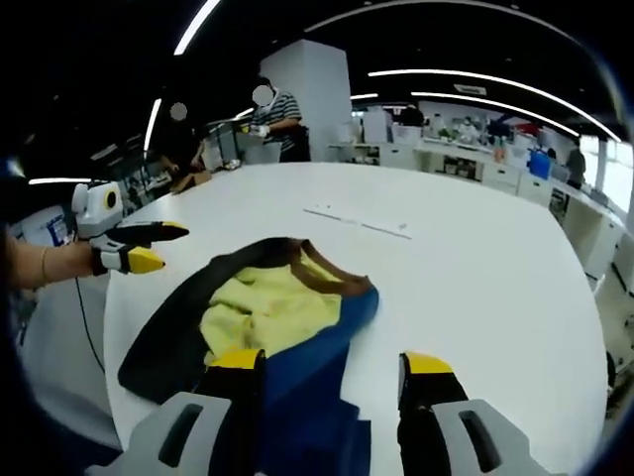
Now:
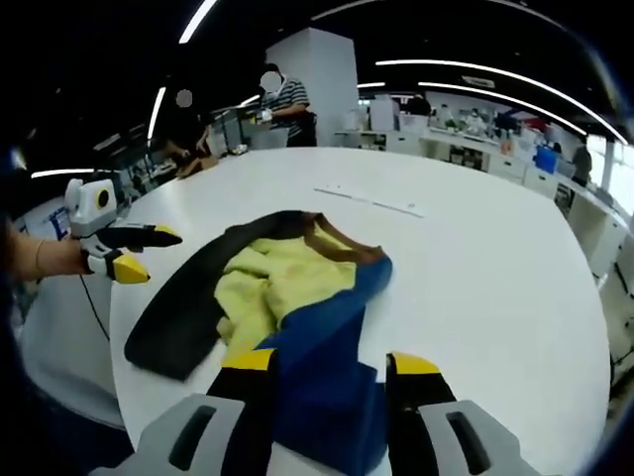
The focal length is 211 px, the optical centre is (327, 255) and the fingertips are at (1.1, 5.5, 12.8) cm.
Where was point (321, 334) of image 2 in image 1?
[304, 371]
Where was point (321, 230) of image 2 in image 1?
[307, 258]
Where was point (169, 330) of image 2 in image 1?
[159, 360]
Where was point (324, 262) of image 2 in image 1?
[309, 293]
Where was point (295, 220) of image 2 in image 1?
[281, 248]
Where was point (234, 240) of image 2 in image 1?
[219, 270]
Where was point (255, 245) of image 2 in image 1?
[241, 274]
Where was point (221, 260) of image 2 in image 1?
[207, 290]
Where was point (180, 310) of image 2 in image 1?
[169, 341]
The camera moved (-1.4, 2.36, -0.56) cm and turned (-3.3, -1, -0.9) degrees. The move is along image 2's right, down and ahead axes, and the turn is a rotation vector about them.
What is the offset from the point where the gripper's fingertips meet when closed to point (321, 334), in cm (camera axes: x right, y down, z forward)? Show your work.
Match in image 1: (304, 371)
Lens distortion: too large to triangulate
Depth ≈ 14.4 cm
Right of the camera ≈ -0.4 cm
Down from the camera ≈ 5.7 cm
Offset = (right, down, depth) − fingertips = (-0.4, 5.7, 14.4) − (1.1, 5.5, 12.8) = (-1.5, 0.2, 1.6) cm
Between the fingers? no
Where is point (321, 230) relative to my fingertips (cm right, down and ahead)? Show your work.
Match in image 1: (307, 258)
Lens distortion: small
With the camera's turn undone = (307, 258) rotated by (3.3, 1, 0.9) degrees = (311, 246)
Parallax in y = 246 − 230 = 16 px
Pixels from centre = 246 − 255 = -9 px
Depth = (focal length × move down − pixels from centre × move ahead) / parallax = (211 × 2.36 − (-9) × (-0.56)) / 16 = (497.96 − 5.04) / 16 = 492.92 / 16 = 30.8 cm
Right of the camera = (x − centre x) × depth / focal length = (321 − 327) × 30.8 / 211 = -0.9 cm
Down from the camera = (y − centre y) × depth / focal length = (230 − 255) × 30.8 / 211 = -3.6 cm
Offset = (right, down, depth) − fingertips = (-0.9, -3.6, 30.8) − (1.1, 5.5, 12.8) = (-2.0, -9.1, 18.0) cm
Between the fingers? no
